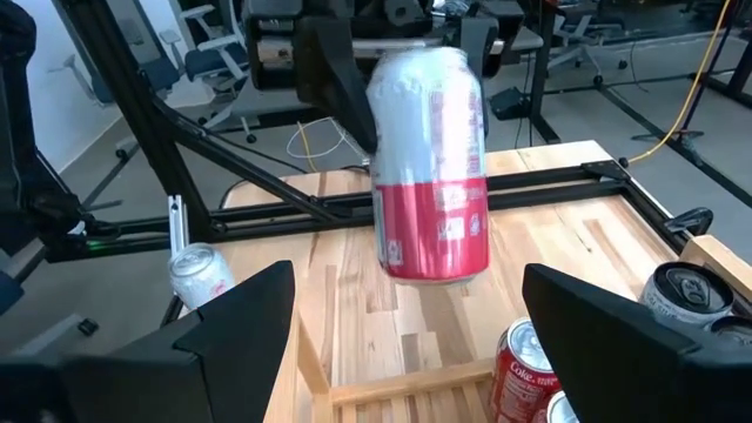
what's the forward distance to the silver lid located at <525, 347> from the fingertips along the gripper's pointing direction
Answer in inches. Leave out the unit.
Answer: 6
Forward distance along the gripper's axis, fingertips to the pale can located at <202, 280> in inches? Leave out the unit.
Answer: 11
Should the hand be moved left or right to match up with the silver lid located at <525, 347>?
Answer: right
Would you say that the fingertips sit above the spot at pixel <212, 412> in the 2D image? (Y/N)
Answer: Y
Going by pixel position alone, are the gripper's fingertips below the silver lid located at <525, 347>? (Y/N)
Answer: N
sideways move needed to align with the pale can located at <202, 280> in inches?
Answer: left: 9
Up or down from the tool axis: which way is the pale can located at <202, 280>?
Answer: down
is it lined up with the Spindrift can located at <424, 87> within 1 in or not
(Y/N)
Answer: N
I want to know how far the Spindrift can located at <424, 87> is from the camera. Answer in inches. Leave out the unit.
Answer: 7
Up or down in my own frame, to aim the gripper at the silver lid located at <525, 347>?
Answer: down
